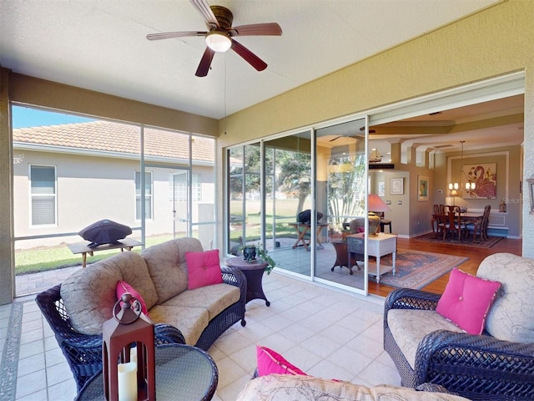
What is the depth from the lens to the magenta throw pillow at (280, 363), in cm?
83.0
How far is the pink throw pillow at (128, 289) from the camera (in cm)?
185.8
